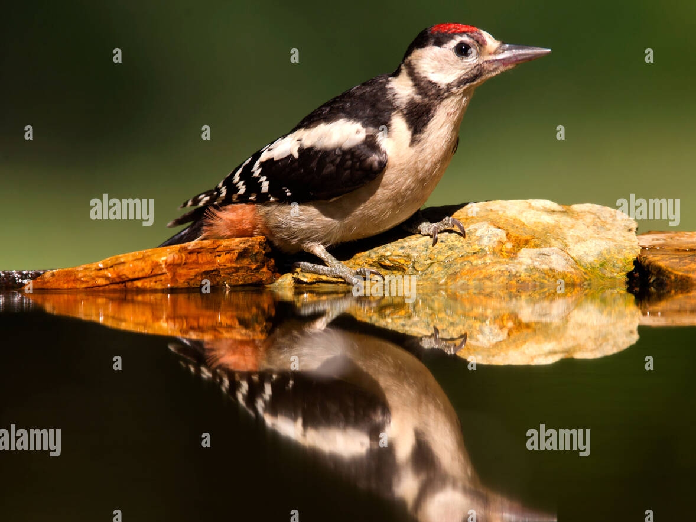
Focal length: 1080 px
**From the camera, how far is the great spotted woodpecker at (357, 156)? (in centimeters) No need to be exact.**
52 cm

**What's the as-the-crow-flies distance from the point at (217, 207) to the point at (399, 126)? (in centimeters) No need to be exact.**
12 cm

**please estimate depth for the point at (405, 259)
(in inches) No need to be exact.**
22 in

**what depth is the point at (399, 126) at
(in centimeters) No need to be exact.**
53 cm

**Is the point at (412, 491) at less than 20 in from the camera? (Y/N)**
Y

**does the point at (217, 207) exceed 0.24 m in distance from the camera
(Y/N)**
Y

